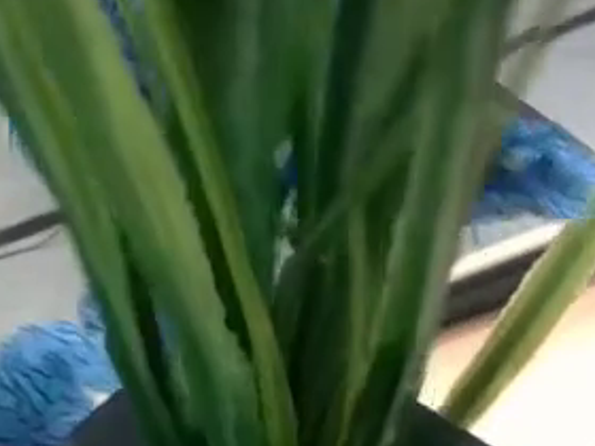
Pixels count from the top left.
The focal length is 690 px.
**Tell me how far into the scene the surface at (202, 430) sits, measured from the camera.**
7.1 centimetres

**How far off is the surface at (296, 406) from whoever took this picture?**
7.5 centimetres

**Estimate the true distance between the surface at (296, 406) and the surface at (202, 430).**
1.1 centimetres

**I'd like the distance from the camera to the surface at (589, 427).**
38.3 centimetres

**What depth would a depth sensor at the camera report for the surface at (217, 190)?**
6.7 centimetres

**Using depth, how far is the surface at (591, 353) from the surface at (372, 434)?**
38.1 centimetres

